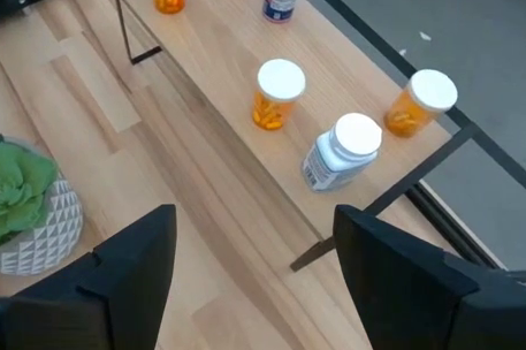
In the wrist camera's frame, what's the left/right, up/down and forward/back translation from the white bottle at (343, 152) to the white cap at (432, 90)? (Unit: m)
right 0.100 / up 0.059 / forward 0.046

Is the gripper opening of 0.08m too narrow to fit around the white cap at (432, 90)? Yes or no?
No

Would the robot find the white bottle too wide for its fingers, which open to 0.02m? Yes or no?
Yes

